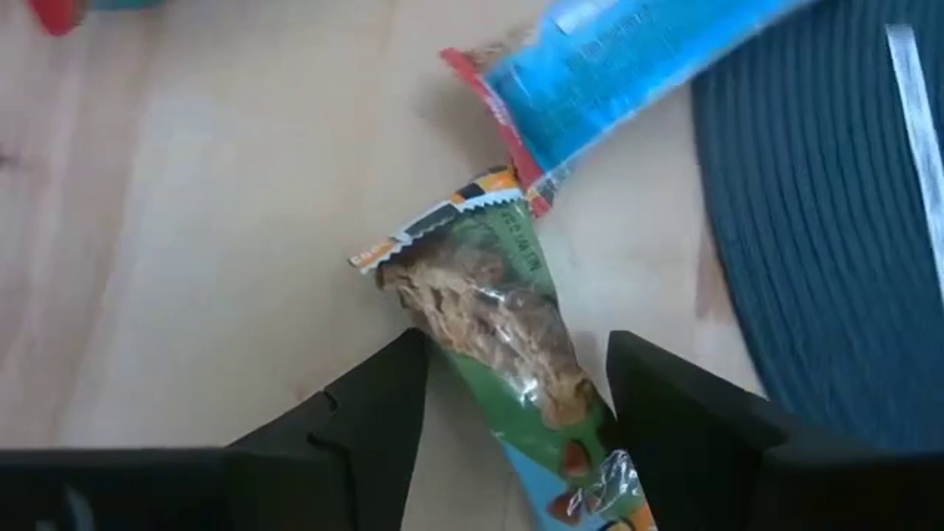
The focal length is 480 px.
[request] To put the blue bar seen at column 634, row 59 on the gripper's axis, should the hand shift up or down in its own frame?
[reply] up
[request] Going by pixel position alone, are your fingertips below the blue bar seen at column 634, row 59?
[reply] yes
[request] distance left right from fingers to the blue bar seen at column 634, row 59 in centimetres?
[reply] 2.4 cm to the right
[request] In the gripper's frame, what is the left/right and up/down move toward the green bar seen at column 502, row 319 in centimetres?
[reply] 0.5 cm to the left, 1.5 cm up
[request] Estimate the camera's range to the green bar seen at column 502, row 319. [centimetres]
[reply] ~9.1 cm
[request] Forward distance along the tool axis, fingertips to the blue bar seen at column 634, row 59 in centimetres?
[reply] ~1.8 cm
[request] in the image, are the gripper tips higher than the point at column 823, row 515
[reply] yes
